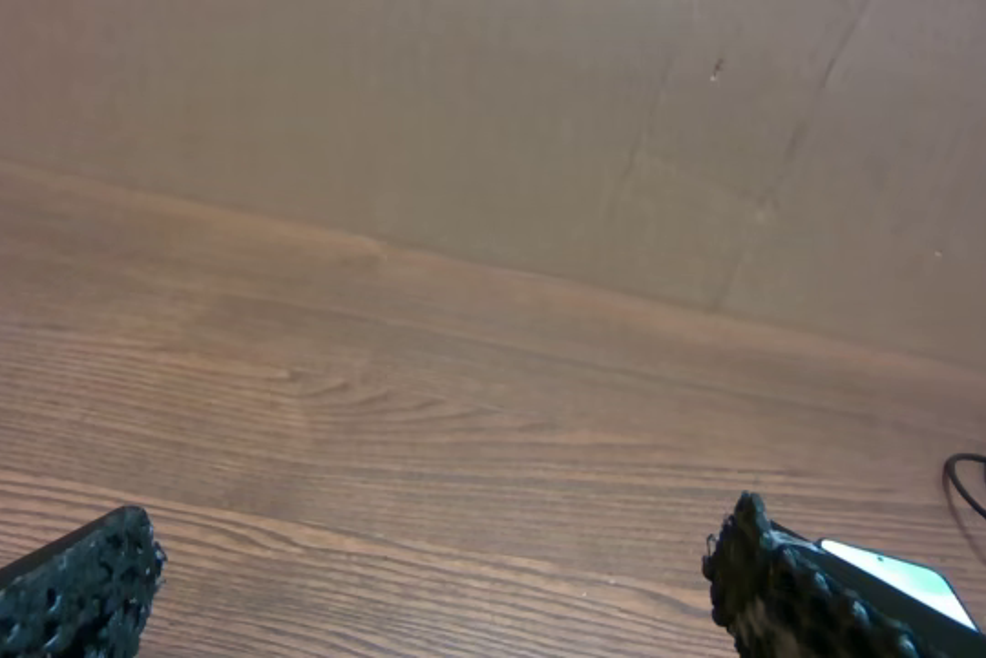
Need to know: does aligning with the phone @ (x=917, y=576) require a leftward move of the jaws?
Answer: nope
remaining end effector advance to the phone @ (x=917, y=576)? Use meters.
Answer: approximately 0.174m
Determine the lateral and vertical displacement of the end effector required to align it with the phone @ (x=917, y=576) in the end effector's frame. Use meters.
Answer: right by 0.275m, then down by 0.207m
